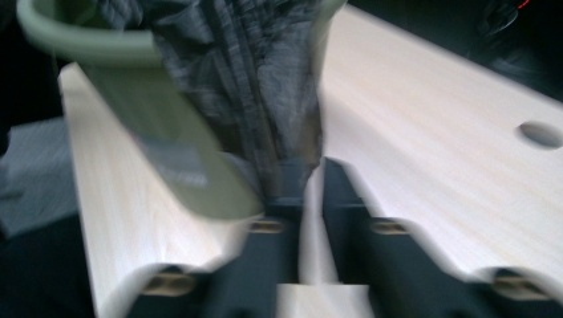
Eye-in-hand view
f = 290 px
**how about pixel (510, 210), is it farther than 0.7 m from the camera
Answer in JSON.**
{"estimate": false}

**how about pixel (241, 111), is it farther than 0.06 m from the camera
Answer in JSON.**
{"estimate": true}

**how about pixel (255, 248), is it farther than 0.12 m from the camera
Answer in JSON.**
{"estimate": false}

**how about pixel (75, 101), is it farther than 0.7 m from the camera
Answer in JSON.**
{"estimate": false}

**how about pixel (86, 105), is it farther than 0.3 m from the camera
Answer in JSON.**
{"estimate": true}

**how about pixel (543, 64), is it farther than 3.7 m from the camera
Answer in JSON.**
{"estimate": false}

